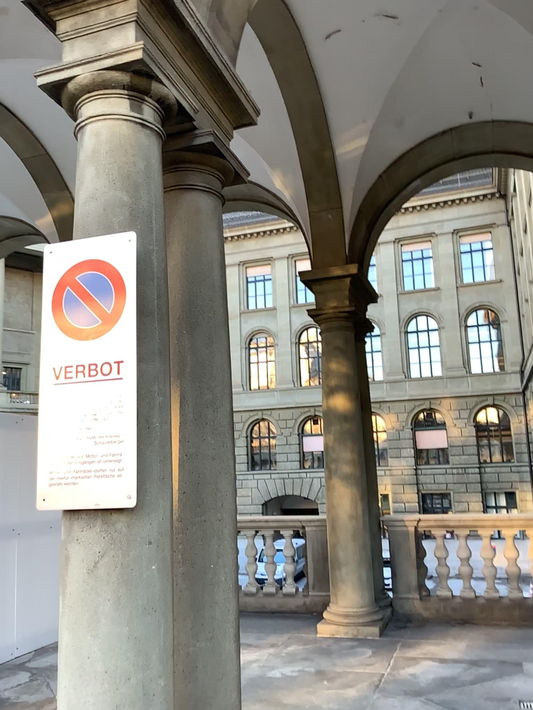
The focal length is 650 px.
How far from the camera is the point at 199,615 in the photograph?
2.92 meters

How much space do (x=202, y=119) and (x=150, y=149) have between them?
51 cm

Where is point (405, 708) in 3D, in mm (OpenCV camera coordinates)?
(859, 2186, 4051)

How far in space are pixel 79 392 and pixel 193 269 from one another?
40.1 inches

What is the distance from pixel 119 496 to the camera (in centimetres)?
230

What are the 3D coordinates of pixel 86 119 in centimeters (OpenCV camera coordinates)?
(-74, -97, 267)

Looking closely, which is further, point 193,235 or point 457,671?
point 457,671

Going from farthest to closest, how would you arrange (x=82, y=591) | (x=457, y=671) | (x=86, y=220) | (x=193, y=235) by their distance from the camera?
(x=457, y=671), (x=193, y=235), (x=86, y=220), (x=82, y=591)

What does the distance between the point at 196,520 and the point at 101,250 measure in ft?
4.19

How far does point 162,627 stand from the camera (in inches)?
93.8

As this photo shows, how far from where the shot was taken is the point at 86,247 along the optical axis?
2508 mm

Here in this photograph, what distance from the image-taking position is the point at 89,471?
2317mm

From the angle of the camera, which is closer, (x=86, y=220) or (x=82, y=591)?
(x=82, y=591)

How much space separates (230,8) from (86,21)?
1.14 meters

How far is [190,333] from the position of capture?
3.10m

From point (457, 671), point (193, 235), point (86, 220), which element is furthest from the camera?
point (457, 671)

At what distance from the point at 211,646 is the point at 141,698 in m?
0.71

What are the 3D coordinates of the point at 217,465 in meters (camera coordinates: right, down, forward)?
(-0.23, 0.51, 3.03)

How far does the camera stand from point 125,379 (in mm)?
2393

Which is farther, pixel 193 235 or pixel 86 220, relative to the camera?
pixel 193 235

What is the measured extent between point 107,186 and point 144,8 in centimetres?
77

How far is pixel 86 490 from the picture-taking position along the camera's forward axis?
2.30 metres

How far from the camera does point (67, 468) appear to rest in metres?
2.32
